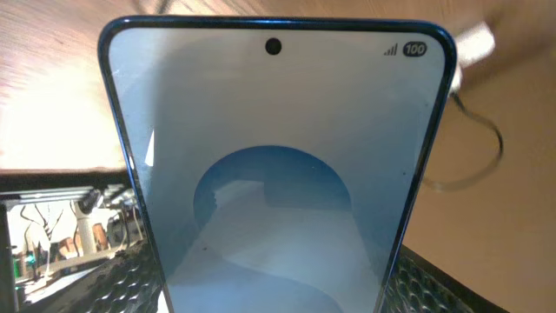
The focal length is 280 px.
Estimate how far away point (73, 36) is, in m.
0.191
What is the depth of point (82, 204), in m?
0.444
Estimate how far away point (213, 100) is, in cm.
6.3
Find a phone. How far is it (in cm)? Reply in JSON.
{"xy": [279, 109], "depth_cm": 6.3}
